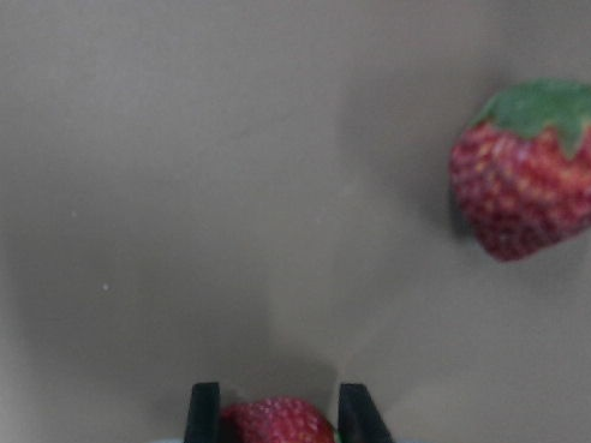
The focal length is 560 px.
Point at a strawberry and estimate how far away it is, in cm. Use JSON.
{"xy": [533, 159], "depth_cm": 10.3}
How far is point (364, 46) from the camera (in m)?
0.122
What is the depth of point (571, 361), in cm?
14.8
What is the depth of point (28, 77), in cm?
12.9
